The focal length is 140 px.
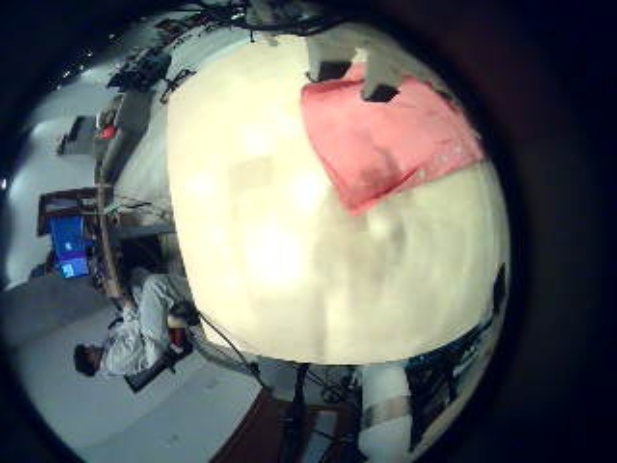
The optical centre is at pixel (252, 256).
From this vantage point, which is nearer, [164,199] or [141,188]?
[164,199]

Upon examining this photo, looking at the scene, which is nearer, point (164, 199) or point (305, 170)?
point (305, 170)

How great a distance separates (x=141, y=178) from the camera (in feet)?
5.682

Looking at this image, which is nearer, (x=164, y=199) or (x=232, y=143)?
(x=232, y=143)

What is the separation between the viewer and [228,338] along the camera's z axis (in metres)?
0.314

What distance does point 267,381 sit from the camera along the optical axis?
51.5 centimetres

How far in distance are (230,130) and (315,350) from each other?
0.421 metres

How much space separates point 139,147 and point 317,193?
10.272ft

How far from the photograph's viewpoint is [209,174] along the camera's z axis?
0.787ft

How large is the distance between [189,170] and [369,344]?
467 mm

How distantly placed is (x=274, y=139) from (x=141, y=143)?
9.849 ft

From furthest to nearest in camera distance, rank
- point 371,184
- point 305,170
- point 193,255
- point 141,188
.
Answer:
point 141,188 → point 193,255 → point 305,170 → point 371,184

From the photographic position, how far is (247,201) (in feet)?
0.715

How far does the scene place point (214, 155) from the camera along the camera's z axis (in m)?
0.225

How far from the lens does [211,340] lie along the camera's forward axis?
1.144 feet

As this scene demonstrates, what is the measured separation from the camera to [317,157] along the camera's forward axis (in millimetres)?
158

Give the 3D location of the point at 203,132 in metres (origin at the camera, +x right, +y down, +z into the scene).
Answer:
(-0.099, -0.255, 0.226)

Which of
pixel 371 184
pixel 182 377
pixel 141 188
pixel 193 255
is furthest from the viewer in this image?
pixel 141 188

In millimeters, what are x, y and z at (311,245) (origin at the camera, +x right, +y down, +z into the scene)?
(81, -15, 190)

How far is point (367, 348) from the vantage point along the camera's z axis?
0.173 m

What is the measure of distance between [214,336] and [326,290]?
295 mm

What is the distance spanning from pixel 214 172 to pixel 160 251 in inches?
74.48

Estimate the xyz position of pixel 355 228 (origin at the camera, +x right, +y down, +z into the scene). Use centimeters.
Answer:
(13.2, -3.6, 15.8)
